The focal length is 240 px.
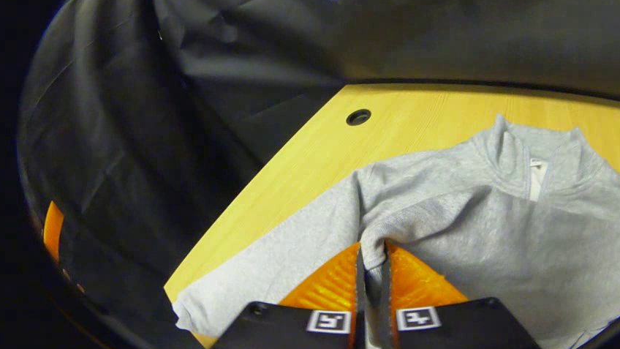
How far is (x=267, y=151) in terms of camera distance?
2.397 ft

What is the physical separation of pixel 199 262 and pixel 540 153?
0.573 metres

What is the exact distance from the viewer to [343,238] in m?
0.258

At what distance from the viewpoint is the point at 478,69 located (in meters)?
0.279

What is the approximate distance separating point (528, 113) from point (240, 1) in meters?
0.640

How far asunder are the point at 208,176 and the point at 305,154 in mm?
391

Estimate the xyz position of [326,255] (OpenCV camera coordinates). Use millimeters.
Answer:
(14, 107, 257)

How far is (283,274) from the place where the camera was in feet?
0.887

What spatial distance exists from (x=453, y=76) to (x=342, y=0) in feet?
0.852

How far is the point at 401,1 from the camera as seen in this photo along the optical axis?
251 mm

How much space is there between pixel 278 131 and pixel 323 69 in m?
0.248

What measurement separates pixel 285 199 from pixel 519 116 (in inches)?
16.35

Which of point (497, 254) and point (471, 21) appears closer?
point (497, 254)

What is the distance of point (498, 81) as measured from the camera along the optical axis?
0.275 m

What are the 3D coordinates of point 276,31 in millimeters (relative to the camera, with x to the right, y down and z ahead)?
(-98, -351, 430)

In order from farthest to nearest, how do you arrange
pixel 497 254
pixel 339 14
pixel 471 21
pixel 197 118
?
1. pixel 197 118
2. pixel 339 14
3. pixel 471 21
4. pixel 497 254

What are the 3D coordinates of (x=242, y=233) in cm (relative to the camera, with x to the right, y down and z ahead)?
(-11.9, 11.5, 38.0)

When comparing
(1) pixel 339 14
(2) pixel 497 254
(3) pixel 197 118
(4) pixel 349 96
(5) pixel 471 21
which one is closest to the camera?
(2) pixel 497 254

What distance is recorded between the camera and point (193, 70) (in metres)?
0.613

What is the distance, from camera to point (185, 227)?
2.042 ft

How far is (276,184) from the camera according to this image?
0.435m

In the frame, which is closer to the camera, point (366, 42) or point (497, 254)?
point (497, 254)

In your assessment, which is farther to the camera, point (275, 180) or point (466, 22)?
point (275, 180)
